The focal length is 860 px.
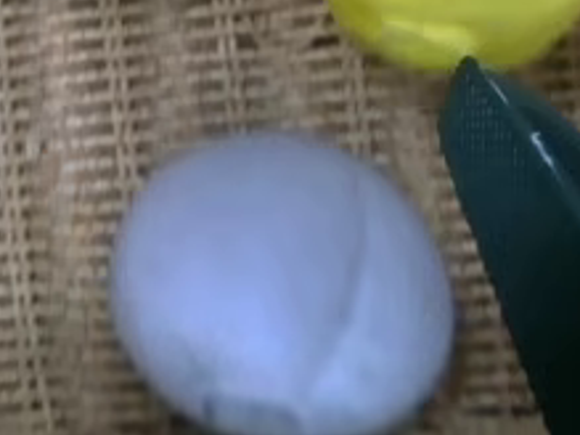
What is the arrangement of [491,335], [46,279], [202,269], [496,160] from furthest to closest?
1. [491,335]
2. [46,279]
3. [202,269]
4. [496,160]

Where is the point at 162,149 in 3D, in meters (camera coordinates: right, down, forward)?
(-0.031, -0.016, 0.208)

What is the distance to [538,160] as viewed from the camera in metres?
0.11

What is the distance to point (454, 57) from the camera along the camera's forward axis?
18.1cm

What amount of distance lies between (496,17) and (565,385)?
0.09m

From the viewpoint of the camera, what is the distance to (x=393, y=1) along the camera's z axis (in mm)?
174

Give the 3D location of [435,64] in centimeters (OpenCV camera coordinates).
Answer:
(2.9, -3.1, 18.5)

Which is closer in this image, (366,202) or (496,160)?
(496,160)

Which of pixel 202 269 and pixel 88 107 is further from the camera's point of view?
pixel 88 107

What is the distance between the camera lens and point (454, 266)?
224mm

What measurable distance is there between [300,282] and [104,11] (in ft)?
0.26

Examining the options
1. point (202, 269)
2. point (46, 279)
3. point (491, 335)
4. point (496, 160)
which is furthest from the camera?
point (491, 335)

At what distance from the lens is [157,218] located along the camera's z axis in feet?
0.61

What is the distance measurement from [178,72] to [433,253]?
0.07 m

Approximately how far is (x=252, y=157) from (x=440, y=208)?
5.8 centimetres

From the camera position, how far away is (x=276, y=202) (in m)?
0.18

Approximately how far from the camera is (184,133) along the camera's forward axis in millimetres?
209

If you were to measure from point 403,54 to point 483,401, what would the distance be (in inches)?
3.52

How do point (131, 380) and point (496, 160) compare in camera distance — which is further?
point (131, 380)

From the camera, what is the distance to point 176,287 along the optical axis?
0.589 ft

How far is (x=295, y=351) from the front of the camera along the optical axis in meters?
0.18

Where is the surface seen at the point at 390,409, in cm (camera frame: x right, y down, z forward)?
(1.9, 3.9, 19.1)
